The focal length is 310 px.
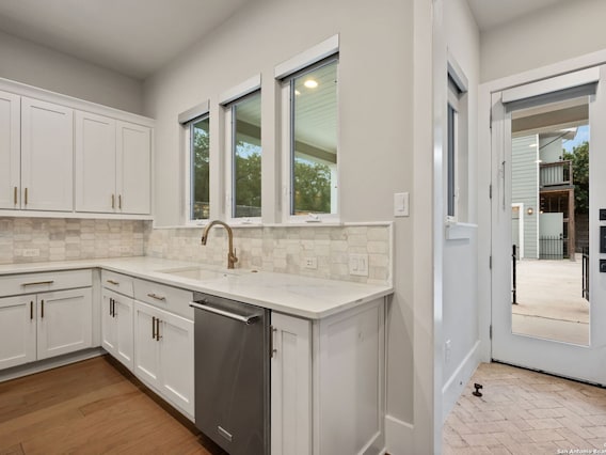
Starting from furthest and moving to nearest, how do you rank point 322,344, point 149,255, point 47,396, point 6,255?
1. point 149,255
2. point 6,255
3. point 47,396
4. point 322,344

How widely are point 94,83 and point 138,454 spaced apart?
11.7ft

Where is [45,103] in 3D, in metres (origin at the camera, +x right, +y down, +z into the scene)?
(-2.35, -1.13, 2.85)

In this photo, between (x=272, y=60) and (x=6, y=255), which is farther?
(x=6, y=255)

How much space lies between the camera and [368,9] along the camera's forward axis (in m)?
1.75

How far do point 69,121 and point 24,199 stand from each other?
834 mm

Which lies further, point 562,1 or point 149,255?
point 149,255

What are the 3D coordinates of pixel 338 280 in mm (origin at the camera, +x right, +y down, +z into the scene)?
(216, 319, 1864)

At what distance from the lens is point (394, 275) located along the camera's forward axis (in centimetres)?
165

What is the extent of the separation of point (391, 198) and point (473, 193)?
51.8 inches

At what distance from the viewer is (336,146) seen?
6.66 ft

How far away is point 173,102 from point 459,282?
324 centimetres

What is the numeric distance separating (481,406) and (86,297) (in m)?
3.32

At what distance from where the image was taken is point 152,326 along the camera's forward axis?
2.12 meters

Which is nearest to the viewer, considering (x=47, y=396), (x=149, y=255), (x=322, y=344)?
(x=322, y=344)

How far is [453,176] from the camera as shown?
244 centimetres

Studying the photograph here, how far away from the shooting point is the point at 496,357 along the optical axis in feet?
8.79

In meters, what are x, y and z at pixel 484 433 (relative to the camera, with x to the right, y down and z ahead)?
(1.05, 1.18, 1.77)

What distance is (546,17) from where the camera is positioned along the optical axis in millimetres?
2388

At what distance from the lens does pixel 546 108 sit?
8.20 feet

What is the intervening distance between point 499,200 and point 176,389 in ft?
9.44

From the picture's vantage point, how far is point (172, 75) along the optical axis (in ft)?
10.9

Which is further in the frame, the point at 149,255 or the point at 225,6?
the point at 149,255
